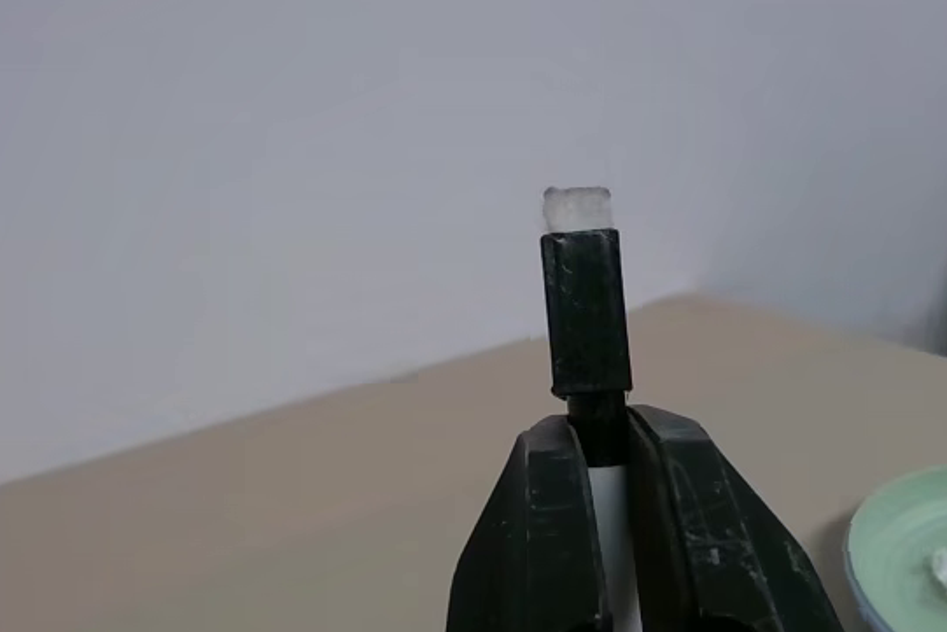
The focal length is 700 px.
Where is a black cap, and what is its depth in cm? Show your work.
Pixel: (587, 312)
Opposite edges: (579, 232), (592, 393)
Span in pixels = √((592 − 579)² + (393 − 232)²) = 162 px
Physical span ≈ 2.3 cm
Distance from the camera = focal length × physical span / span in pixels = 700 × 2.3 / 162 = 9.9 cm
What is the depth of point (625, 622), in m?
0.092
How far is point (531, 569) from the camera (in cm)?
6.4
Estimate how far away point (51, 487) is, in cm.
45.9
